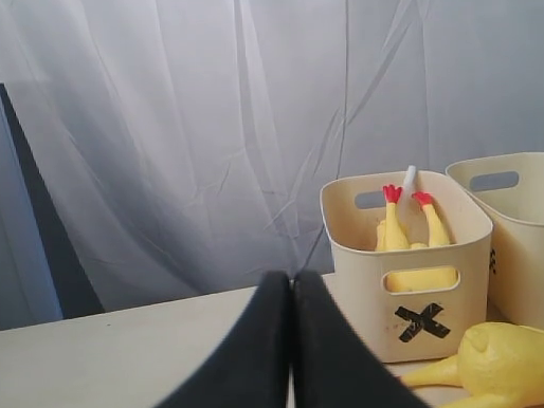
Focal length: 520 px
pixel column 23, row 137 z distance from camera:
35.5 in
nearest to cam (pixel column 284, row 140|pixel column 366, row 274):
pixel column 366, row 274
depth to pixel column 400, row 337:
22.4 in
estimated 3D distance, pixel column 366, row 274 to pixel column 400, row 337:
3.4 in
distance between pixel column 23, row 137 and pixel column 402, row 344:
27.7 in
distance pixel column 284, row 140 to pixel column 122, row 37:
11.8 in
